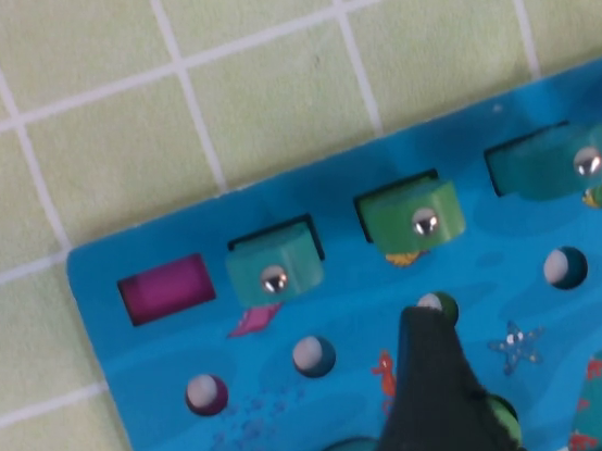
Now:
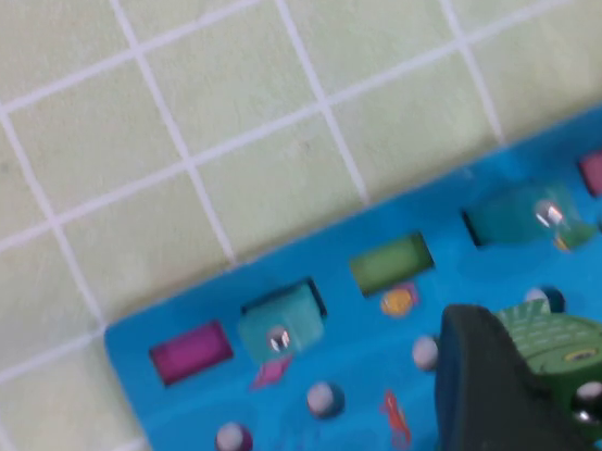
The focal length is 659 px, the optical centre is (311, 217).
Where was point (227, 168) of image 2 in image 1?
[224, 79]
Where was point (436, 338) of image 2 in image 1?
[442, 291]
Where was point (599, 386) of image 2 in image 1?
moved
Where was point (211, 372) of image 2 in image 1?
[187, 308]
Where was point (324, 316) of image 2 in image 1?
[322, 261]
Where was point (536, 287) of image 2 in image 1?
[557, 248]
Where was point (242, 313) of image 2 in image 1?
[229, 249]
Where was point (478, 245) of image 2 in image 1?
[500, 194]
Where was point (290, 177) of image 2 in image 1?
[296, 96]
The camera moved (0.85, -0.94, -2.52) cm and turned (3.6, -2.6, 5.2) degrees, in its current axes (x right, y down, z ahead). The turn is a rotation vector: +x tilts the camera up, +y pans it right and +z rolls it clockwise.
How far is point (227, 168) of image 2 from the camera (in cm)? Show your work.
Same point in image 1: (224, 79)
Lens distortion: small
Corrected for the turn = (224, 79) rotated by (-3.6, 2.6, -5.2) degrees = (245, 129)
Shift in y = 129 − 168 = -39 px
Pixels from centre = 129 − 217 = -88 px
Depth = (focal length × move down − pixels from centre × move ahead) ÷ shift = (659 × (-0.94) − (-88) × (-2.52)) ÷ (-39) = (-619.46 − 221.76) ÷ (-39) = -841.22 ÷ (-39) = 21.6 cm
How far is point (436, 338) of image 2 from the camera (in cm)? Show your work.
Same point in image 1: (442, 291)
Lens distortion: small
Corrected for the turn = (442, 291) rotated by (-3.6, 2.6, -5.2) degrees = (483, 320)
Shift in x = 483 − 436 = 47 px
Pixels from centre = 483 − 311 = 172 px
Depth = (focal length × move right − pixels from centre × move ahead) ÷ shift = (659 × 0.85 − 172 × (-2.52)) ÷ 47 = (560.15 − (-433.44)) ÷ 47 = 993.59 ÷ 47 = 21.1 cm
